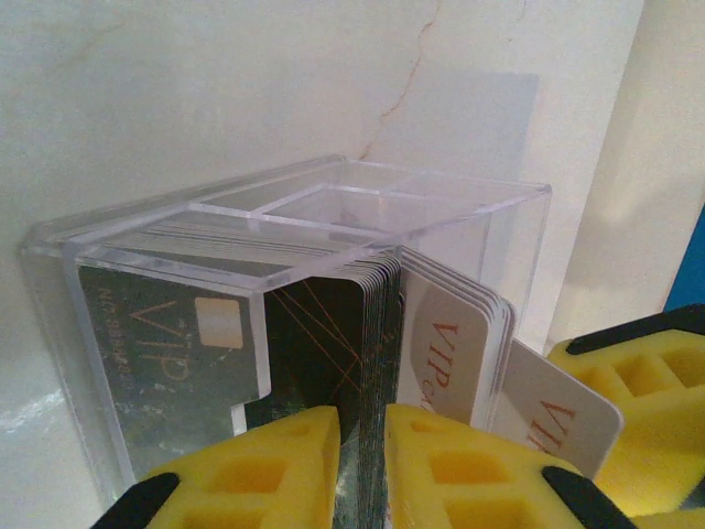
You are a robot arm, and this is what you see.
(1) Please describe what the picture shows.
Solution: The picture shows a transparent holder containing dark and light cards marked "VIP", with yellow gripper fingers in front of it and a pale surface behind it.
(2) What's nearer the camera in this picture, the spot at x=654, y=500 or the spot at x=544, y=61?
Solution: spot at x=654, y=500
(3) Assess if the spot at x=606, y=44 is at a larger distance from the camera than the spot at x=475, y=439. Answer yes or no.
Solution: Yes.
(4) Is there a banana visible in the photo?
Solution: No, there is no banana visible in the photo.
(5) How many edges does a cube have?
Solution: A cube has twelve edges.
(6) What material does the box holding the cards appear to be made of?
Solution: Clear plastic
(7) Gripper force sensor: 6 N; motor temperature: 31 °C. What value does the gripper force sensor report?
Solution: 6 N
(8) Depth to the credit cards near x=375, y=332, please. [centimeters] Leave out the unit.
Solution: 8.9
